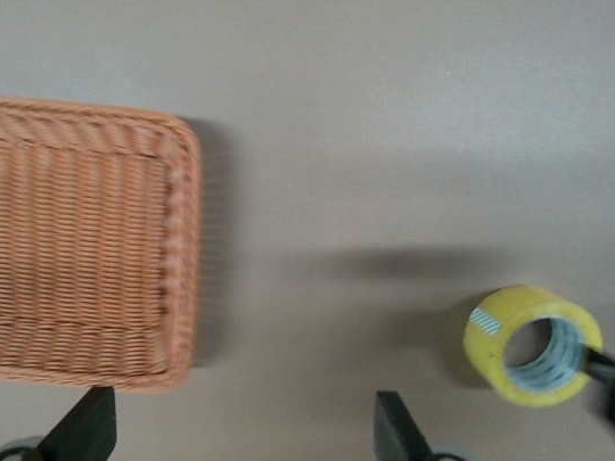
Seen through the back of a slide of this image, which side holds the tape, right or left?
left
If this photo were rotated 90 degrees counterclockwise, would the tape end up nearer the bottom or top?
top
